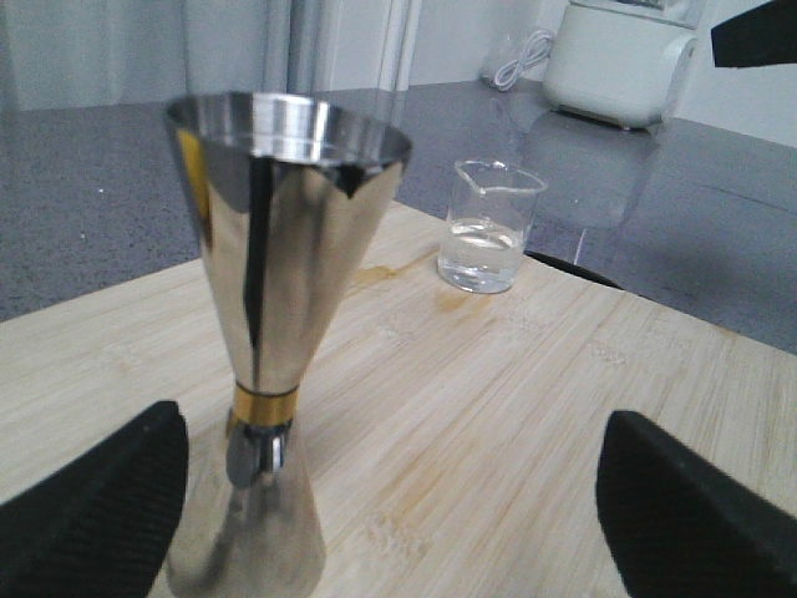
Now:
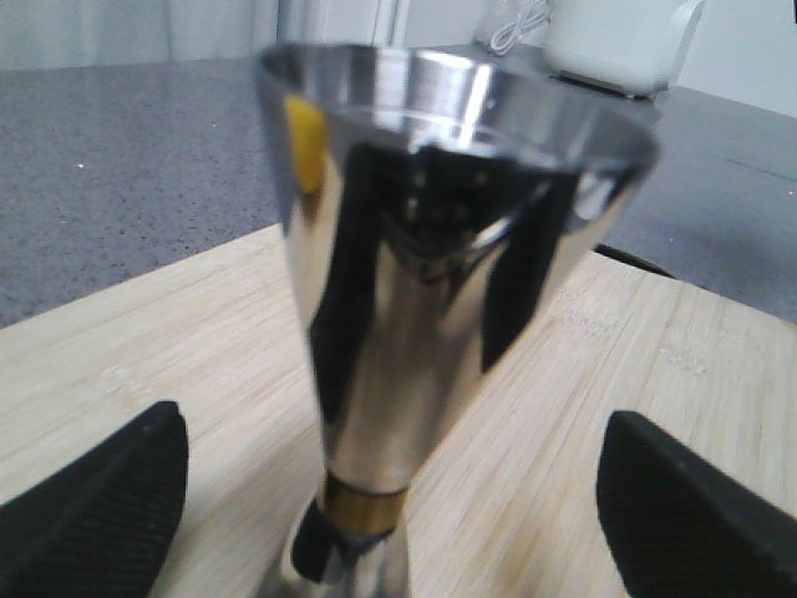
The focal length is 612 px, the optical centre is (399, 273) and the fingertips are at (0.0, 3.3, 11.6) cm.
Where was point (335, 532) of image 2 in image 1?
[245, 428]
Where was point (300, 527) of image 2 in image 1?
[225, 430]
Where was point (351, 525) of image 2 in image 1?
[256, 420]
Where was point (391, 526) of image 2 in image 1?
[287, 420]
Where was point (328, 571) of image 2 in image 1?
[242, 458]
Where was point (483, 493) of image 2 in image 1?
[402, 444]
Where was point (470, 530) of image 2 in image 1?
[385, 469]
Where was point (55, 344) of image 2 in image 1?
[67, 326]
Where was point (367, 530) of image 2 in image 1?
[268, 423]
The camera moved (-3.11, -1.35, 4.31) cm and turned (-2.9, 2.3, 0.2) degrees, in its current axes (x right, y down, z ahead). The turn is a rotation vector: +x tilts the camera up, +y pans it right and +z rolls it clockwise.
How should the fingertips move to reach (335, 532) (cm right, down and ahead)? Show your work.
In image 1: (245, 428)
Lens distortion: small
With the camera's turn undone = (245, 428) rotated by (2.9, -2.3, -0.2) degrees = (221, 397)
Disparity in y = 397 − 532 = -135 px
Pixels from centre = 397 − 273 = 124 px
Depth = (focal length × move down − pixels from centre × move ahead) / disparity = (612 × (-1.35) − 124 × 4.31) / (-135) = (-826.2 − 534.44) / (-135) = -1360.64 / (-135) = 10.1 cm
Right of the camera = (x − centre x) × depth / focal length = (335 − 399) × 10.1 / 612 = -1.1 cm
Down from the camera = (y − centre y) × depth / focal length = (532 − 273) × 10.1 / 612 = 4.3 cm
Offset = (right, down, depth) − fingertips = (-1.1, 4.3, 10.1) − (0.0, 3.3, 11.6) = (-1.1, 1.0, -1.5) cm
Would the fingertips close on that exact spot? yes
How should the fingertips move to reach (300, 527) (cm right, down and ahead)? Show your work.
In image 1: (225, 430)
Lens distortion: small
With the camera's turn undone = (225, 430) rotated by (2.9, -2.3, -0.2) degrees = (201, 400)
Disparity in y = 400 − 527 = -127 px
Pixels from centre = 400 − 273 = 127 px
Depth = (focal length × move down − pixels from centre × move ahead) / disparity = (612 × (-1.35) − 127 × 4.31) / (-127) = (-826.2 − 547.37) / (-127) = -1373.57 / (-127) = 10.8 cm
Right of the camera = (x − centre x) × depth / focal length = (300 − 399) × 10.8 / 612 = -1.7 cm
Down from the camera = (y − centre y) × depth / focal length = (527 − 273) × 10.8 / 612 = 4.5 cm
Offset = (right, down, depth) − fingertips = (-1.7, 4.5, 10.8) − (0.0, 3.3, 11.6) = (-1.7, 1.2, -0.8) cm
Would the fingertips close on that exact spot? yes
